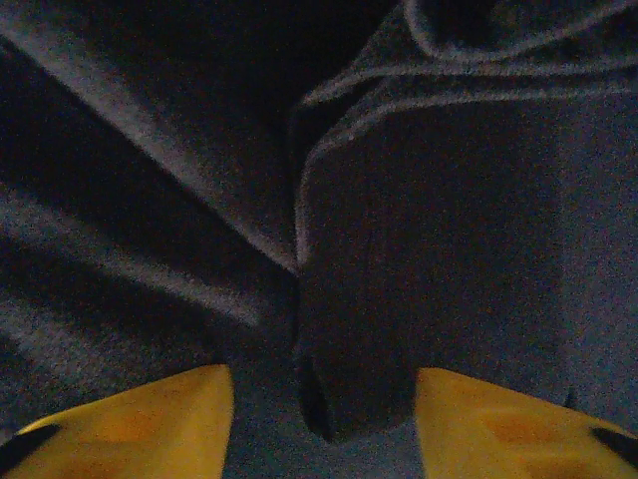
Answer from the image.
<question>How far is the spot at pixel (48, 162) from me, looking through this camera? Round it.</question>
<answer>approximately 7 cm</answer>
<question>In this image, is the spot at pixel (159, 180) over 6 cm away from the camera?</question>
<answer>yes</answer>
<question>please estimate depth for the spot at pixel (253, 243)
Round it.</question>
<answer>approximately 9 cm</answer>
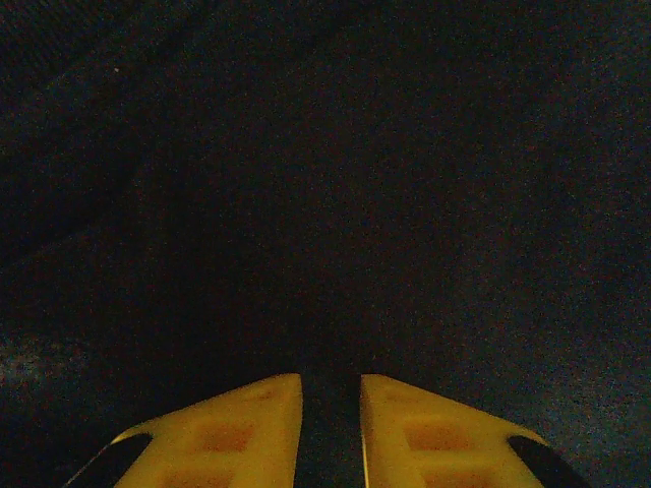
<question>How far is the spot at pixel (365, 288) from me, looking through this camera? Round it.</question>
<answer>approximately 10 cm</answer>
<question>In this image, is the spot at pixel (36, 390) over 7 cm away from the camera?</question>
<answer>yes</answer>
<question>please estimate depth for the spot at pixel (298, 462)
Round it.</question>
<answer>approximately 10 cm</answer>
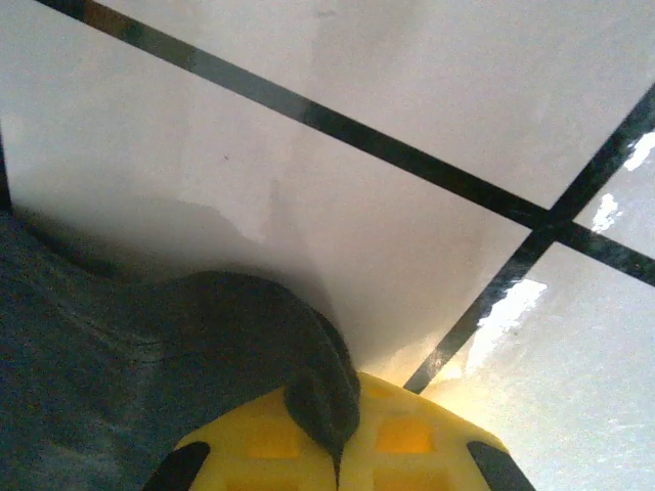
<question>How far is the spot at pixel (249, 138) from me, looking through this camera? Round it.</question>
<answer>approximately 7 cm</answer>
<question>In this image, is the spot at pixel (252, 240) over 6 cm away from the camera?</question>
<answer>yes</answer>
<question>please estimate depth for the spot at pixel (79, 298)
Round it.</question>
<answer>approximately 9 cm</answer>
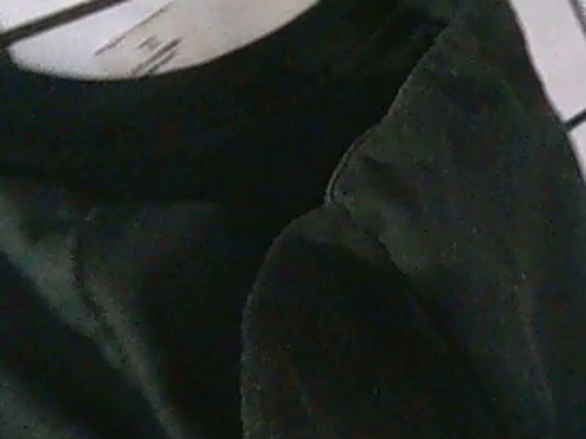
<question>How far is the spot at pixel (99, 365) from me, looking through this camera? Round it.</question>
<answer>approximately 22 cm</answer>
<question>In this image, is the spot at pixel (165, 393) over 40 cm away from the camera?</question>
<answer>no</answer>
<question>please estimate depth for the spot at pixel (24, 265)
Round it.</question>
<answer>approximately 21 cm</answer>
